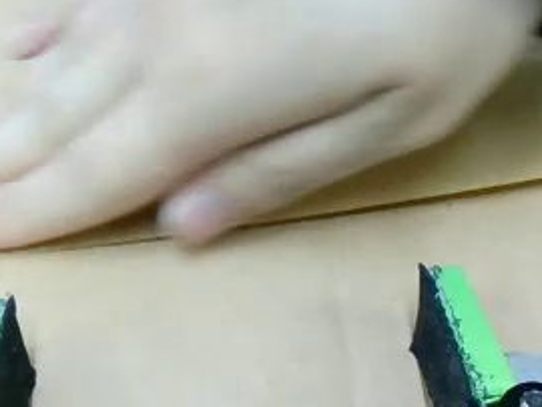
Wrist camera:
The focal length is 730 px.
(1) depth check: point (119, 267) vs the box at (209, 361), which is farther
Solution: It would be point (119, 267).
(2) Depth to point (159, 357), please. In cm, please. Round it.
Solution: 15cm.
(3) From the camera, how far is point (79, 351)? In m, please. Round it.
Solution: Depth: 0.15m.
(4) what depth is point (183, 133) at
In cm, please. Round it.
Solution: Roughly 16cm.
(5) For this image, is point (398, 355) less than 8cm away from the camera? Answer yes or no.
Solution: no
